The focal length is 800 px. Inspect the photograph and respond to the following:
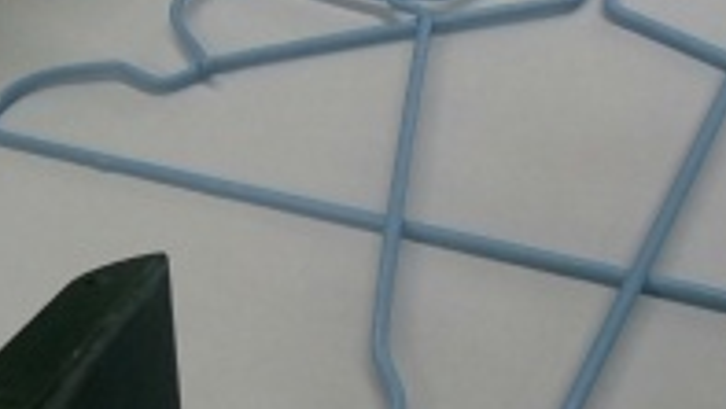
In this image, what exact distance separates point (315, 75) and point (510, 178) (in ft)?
0.269

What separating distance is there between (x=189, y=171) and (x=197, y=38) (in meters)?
0.065

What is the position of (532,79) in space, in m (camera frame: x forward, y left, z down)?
(0.256, -0.054, -0.039)

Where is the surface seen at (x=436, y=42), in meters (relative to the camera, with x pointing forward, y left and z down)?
(0.276, -0.025, -0.054)

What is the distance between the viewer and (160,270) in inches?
3.75

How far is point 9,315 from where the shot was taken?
243 mm

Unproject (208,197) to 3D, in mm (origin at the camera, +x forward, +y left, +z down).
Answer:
(255, 49, -2)

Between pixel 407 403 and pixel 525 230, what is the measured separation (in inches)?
2.37

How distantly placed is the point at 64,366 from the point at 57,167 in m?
0.221

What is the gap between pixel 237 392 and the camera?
0.210 meters

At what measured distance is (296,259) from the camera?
0.763 feet

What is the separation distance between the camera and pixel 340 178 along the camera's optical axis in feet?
0.813

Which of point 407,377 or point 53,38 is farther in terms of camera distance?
point 53,38

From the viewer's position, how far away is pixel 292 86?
0.909ft

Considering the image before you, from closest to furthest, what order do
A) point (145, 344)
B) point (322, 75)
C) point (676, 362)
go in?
1. point (145, 344)
2. point (676, 362)
3. point (322, 75)

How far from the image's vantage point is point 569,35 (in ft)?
0.869

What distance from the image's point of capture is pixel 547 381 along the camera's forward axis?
0.637ft

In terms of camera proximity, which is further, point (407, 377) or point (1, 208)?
point (1, 208)

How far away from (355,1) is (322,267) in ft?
0.377

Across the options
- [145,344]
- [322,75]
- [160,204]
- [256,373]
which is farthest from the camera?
[322,75]

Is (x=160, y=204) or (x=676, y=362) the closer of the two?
(x=676, y=362)

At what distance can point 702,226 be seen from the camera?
0.211m

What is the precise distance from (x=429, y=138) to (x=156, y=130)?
0.095 metres
